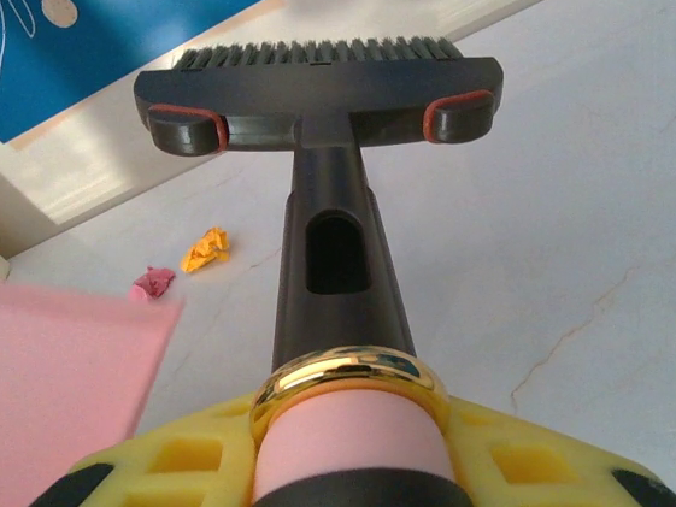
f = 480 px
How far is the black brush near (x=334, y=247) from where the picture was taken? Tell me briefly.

The estimated depth of the black brush near (x=334, y=247) from the camera is 97 mm.

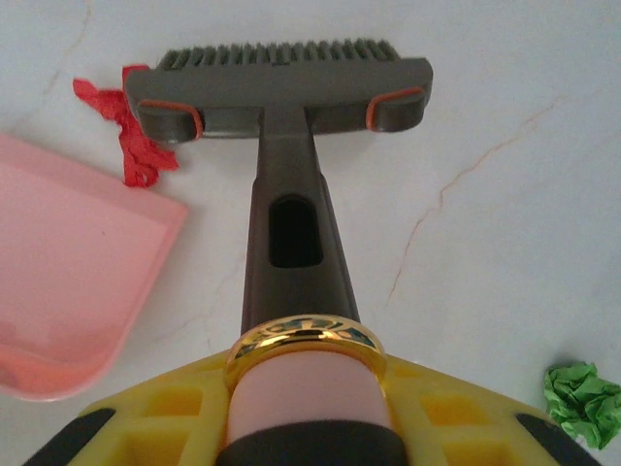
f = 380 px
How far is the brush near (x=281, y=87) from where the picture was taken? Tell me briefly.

The estimated depth of the brush near (x=281, y=87) from the camera is 156 mm.

